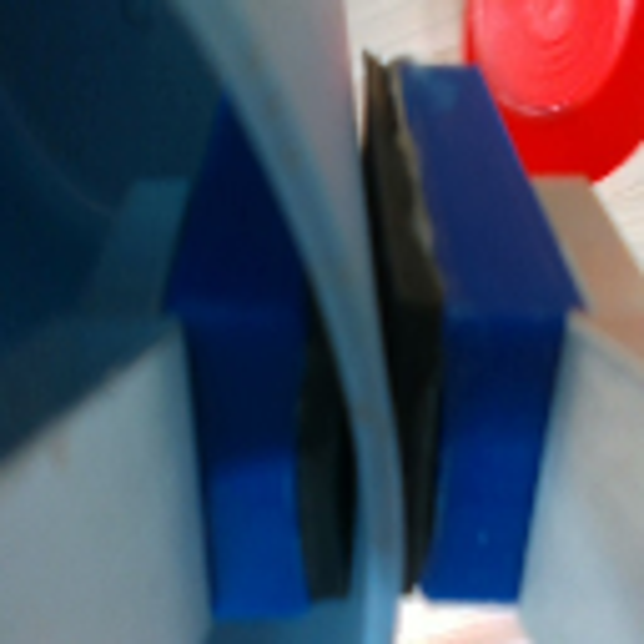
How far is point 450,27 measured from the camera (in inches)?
13.80

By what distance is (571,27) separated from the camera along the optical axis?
0.350m

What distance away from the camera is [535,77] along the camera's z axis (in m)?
0.360

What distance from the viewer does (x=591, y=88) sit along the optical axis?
0.362 metres

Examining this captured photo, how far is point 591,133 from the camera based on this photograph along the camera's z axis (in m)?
0.363

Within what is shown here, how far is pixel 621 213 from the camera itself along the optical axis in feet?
1.294

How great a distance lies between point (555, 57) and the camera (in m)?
0.356

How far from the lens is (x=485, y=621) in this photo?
1.749 ft

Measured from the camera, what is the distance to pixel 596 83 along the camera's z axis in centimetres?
36.1
